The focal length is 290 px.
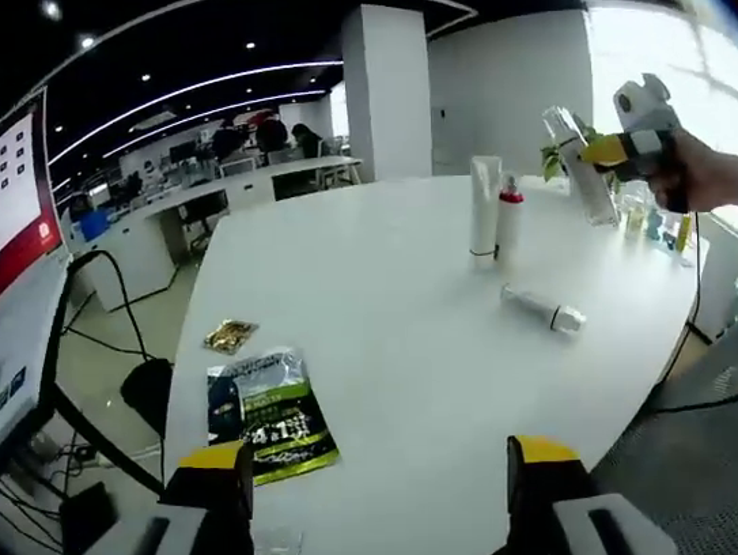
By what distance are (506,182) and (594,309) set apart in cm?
23.1

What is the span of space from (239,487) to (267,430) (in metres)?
0.168

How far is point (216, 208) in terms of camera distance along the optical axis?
110.05 inches

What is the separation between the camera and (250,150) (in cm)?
313.8

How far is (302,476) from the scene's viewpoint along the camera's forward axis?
7.02 inches

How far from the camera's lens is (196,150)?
4401 mm

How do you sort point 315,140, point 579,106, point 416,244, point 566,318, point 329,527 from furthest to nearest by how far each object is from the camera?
1. point 315,140
2. point 579,106
3. point 416,244
4. point 566,318
5. point 329,527

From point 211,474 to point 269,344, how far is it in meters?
0.264

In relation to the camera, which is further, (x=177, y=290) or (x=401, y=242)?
(x=177, y=290)

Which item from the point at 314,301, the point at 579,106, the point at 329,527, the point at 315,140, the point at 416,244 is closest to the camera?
the point at 329,527

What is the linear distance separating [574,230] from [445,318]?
0.564 m

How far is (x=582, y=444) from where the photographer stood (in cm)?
16.4

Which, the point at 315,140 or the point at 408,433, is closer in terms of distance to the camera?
the point at 408,433

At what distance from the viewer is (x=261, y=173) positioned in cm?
244.9

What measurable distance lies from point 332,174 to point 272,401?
316.1 centimetres

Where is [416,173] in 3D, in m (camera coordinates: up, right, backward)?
(1.142, 0.507, -2.959)

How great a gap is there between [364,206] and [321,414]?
2.289ft

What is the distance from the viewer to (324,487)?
0.170 metres

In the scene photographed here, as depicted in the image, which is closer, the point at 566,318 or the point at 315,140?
the point at 566,318

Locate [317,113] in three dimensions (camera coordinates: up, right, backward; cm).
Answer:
(366.5, -114.5, -556.4)

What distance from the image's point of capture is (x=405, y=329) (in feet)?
1.077

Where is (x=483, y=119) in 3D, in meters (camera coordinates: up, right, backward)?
(1.853, 1.271, -2.743)

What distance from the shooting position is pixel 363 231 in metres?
0.635
